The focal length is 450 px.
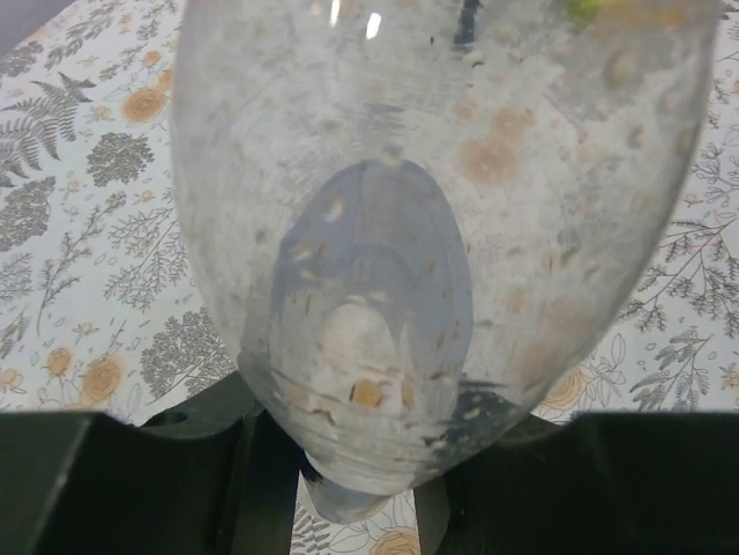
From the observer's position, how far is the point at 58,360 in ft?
1.085

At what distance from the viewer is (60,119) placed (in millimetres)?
419

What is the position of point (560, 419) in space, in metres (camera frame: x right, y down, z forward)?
(0.125, 0.086, 0.281)

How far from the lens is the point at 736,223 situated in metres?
0.317

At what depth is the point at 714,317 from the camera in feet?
0.970

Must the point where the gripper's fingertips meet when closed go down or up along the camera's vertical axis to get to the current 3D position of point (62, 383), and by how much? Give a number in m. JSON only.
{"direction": "down", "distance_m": 0.055}

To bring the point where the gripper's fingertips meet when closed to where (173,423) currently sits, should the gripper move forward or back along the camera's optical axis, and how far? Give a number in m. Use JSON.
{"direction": "back", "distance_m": 0.078}

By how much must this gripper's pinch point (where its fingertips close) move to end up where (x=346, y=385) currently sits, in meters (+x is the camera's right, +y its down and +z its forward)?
(0.000, -0.005, -0.094)

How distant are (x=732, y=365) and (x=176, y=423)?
0.341 meters

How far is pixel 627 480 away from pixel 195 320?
0.331 meters

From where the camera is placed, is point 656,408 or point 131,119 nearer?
point 656,408

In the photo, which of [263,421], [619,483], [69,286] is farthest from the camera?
[69,286]

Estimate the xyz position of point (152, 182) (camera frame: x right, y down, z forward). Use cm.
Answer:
(-17.6, -8.4, 38.2)

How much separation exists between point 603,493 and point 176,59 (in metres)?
0.497

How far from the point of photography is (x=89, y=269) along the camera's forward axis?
35.6 cm

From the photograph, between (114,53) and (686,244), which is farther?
(114,53)

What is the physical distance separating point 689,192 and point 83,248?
470 mm

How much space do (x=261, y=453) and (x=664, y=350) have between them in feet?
0.986

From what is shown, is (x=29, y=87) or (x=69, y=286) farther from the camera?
(x=29, y=87)

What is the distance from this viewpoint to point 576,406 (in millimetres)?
284

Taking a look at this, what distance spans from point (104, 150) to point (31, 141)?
77 mm

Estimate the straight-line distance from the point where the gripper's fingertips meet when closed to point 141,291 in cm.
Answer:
25.6

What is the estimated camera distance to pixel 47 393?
322 mm

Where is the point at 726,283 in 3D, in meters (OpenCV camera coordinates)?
(0.248, 0.001, 0.303)

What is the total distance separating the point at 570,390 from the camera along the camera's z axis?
28.7 cm

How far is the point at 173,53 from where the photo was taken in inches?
17.12

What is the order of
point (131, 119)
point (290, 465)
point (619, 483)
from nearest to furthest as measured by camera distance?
point (619, 483)
point (290, 465)
point (131, 119)
